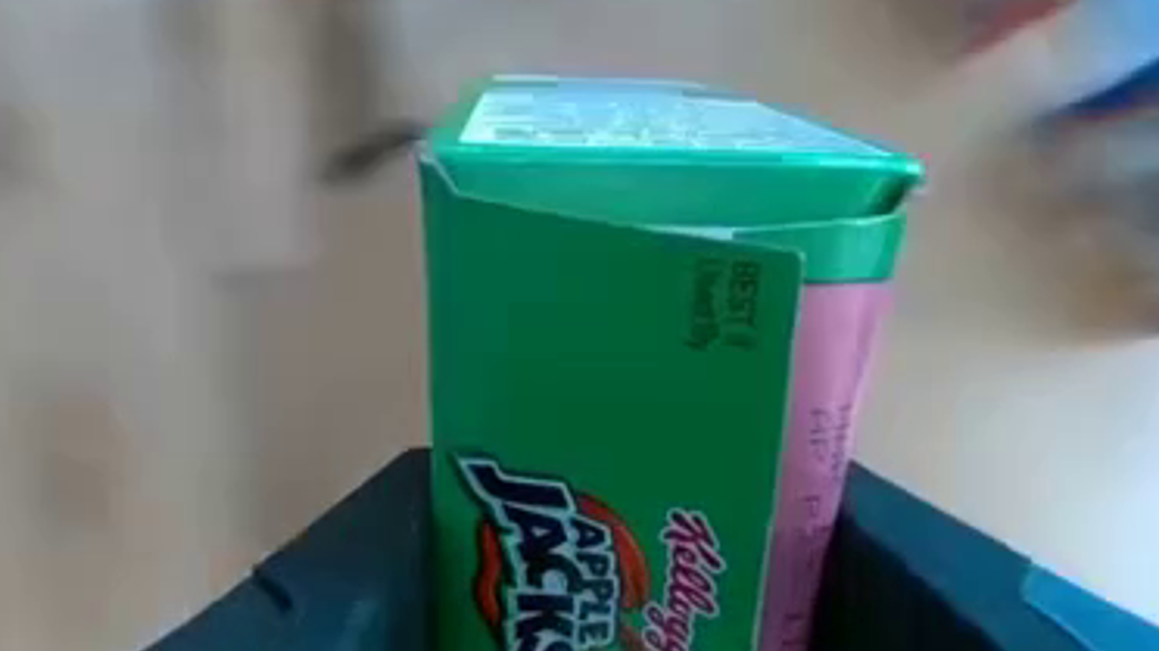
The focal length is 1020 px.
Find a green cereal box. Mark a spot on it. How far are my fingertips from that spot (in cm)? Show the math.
Where the fingertips would meet: pixel (621, 488), depth ≈ 10.9 cm
Green cereal box: pixel (665, 225), depth ≈ 7.1 cm
Ahead = object depth − fingertip depth = 7.1 − 10.9 = -3.8 cm
Right of the fingertips ≈ -0.1 cm
Down from the fingertips ≈ -2.5 cm
Straight-line distance = √(ahead² + right² + down²) = √((-3.8)² + (-0.1)² + (-2.5)²) = 4.5 cm
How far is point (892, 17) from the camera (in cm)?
30.8
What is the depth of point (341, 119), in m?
0.413
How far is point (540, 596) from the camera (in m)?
0.081
